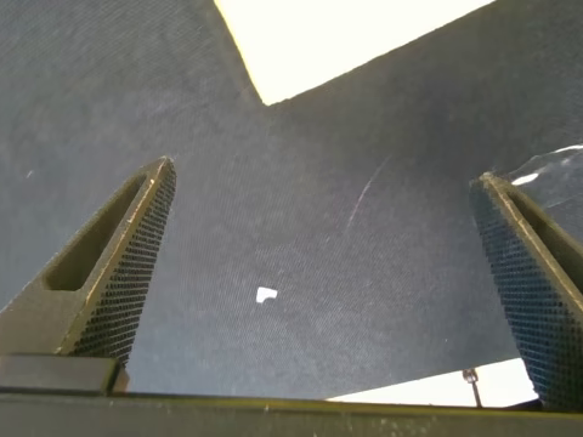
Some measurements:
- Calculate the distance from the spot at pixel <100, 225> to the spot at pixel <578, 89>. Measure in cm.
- Around 19.8 cm, point to point.
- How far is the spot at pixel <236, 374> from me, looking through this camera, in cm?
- Maybe 33.9 cm.
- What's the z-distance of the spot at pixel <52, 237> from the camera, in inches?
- 10.1 in, roughly.
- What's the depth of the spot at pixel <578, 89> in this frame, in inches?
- Estimated at 6.8 in.
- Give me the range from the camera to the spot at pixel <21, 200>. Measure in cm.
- The spot at pixel <21, 200> sits about 24.1 cm away.
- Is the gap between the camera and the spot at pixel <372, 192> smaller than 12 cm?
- No
